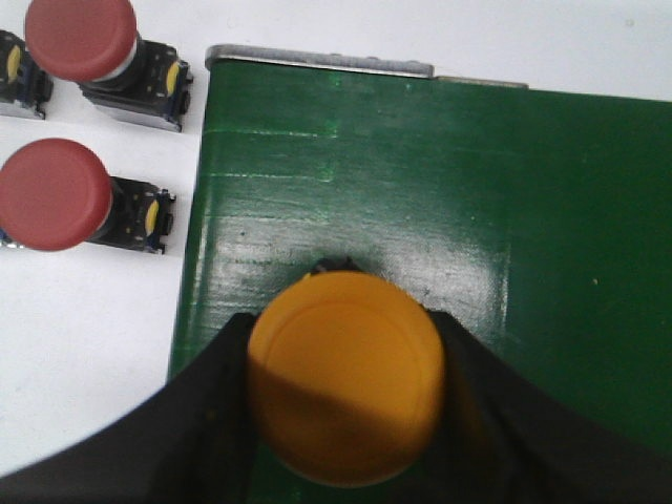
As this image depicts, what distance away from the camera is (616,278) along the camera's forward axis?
170 millimetres

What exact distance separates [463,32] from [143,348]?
214mm

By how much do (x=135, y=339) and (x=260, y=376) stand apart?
0.522 feet

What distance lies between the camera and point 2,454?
0.233 meters

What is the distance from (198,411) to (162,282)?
0.572 ft

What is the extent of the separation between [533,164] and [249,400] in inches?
4.86

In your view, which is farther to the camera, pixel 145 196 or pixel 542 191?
pixel 145 196

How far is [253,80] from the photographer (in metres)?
0.178

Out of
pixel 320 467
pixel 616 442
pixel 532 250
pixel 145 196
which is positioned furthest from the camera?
pixel 145 196

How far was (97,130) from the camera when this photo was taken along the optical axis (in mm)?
248

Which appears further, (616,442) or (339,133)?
(339,133)

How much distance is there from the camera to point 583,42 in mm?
252

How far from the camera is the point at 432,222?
0.567 ft

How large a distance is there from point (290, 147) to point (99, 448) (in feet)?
0.405

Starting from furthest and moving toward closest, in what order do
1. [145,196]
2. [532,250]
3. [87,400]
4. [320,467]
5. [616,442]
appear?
[87,400] > [145,196] > [532,250] > [320,467] > [616,442]

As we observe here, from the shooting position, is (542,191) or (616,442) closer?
(616,442)

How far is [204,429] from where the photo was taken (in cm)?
7.5

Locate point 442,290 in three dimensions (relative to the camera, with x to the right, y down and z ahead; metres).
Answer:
(0.035, 0.020, 0.170)

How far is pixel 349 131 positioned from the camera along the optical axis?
0.176m

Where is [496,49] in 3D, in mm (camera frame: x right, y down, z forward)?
(77, -87, 252)

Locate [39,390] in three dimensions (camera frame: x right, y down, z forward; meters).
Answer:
(-0.135, 0.073, 0.236)

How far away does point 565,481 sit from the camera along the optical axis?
0.060m

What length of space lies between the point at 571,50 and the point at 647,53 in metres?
0.036
